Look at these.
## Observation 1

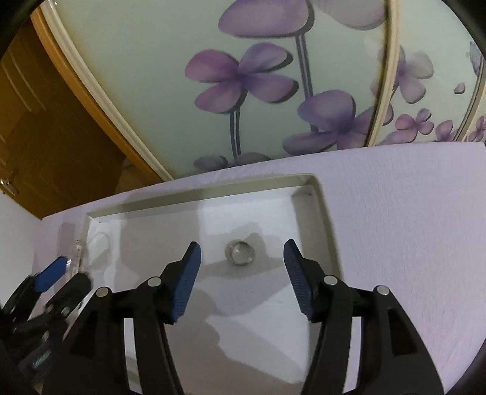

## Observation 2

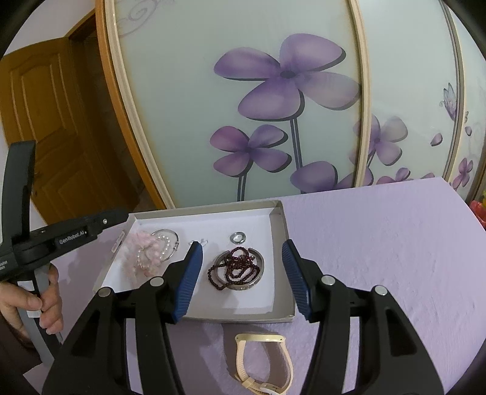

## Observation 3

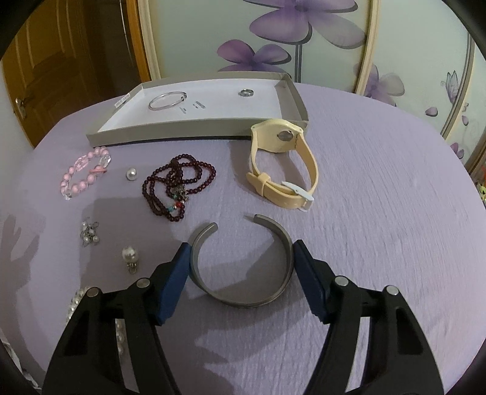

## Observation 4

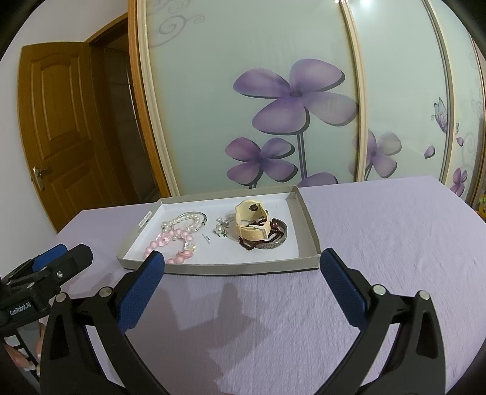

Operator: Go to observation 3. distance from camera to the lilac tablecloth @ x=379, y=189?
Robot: Looks like 15.5 cm.
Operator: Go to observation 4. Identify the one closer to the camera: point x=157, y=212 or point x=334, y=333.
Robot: The nearer one is point x=334, y=333.
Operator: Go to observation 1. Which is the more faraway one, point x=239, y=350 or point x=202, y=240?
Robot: Point x=202, y=240, it's more distant.
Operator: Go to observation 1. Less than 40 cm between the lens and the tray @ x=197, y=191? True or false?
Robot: true
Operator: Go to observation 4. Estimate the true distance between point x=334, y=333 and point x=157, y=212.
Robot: It's about 37.8 cm.
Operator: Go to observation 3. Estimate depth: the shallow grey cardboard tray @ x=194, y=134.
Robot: Depth: 19.0 cm.
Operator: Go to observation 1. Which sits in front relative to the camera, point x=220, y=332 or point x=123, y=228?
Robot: I'd say point x=220, y=332.
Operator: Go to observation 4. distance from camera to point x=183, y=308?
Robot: Looks like 18.6 cm.
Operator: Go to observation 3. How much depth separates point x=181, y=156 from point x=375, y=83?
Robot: Roughly 36.3 cm farther from the camera.
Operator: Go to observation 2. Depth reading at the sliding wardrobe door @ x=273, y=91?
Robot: Maybe 51.0 cm.
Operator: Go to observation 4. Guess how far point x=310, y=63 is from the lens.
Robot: It's 51.6 cm away.
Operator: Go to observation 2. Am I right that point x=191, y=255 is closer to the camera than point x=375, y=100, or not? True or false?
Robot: true
